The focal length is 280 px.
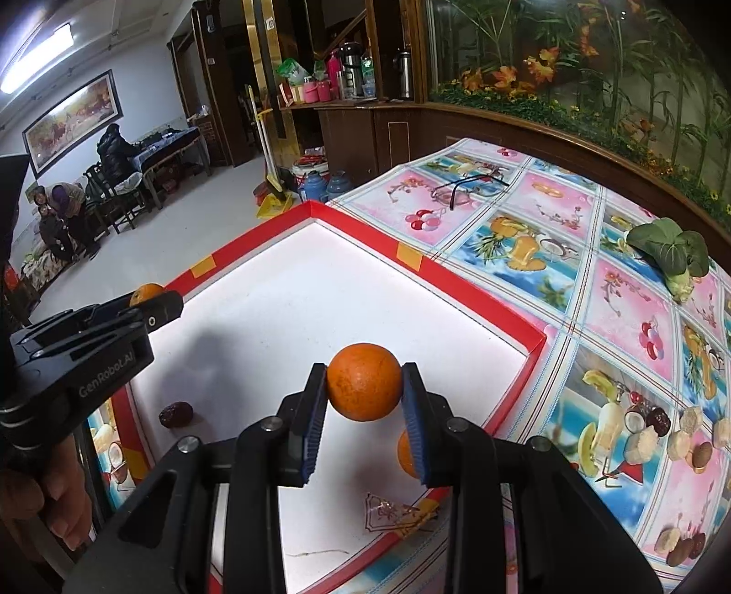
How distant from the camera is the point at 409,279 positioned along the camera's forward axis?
232 millimetres

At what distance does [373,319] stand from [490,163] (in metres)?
0.382

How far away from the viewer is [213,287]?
245mm

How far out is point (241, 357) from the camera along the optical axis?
192mm

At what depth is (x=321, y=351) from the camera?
0.630 feet

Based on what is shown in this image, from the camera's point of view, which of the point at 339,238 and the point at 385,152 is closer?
the point at 339,238

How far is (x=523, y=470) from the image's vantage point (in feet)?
0.182

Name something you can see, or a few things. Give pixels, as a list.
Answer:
- fruit-print plastic tablecloth (617, 293)

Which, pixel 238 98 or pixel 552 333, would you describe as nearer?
pixel 552 333

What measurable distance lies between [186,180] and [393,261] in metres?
4.155

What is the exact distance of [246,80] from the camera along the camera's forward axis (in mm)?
2687

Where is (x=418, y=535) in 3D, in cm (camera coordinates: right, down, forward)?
(3.1, 12.7, 11.1)

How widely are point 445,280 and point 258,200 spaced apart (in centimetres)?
221.2

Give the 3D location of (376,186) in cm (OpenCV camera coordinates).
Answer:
(1.9, -15.4, 35.6)

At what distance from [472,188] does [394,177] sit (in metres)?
0.113

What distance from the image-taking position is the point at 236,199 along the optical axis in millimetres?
2273

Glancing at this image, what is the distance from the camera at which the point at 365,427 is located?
15.4cm

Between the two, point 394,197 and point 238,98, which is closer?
point 394,197
